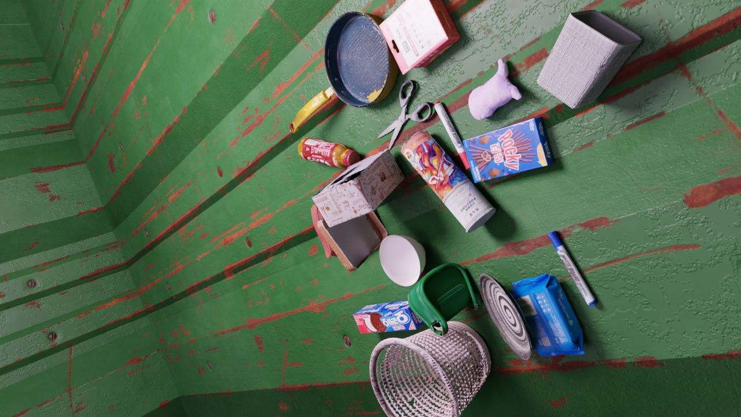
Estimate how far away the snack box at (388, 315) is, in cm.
128.7
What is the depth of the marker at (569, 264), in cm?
93.8
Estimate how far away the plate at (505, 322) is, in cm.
101.7
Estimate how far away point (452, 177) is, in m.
1.010
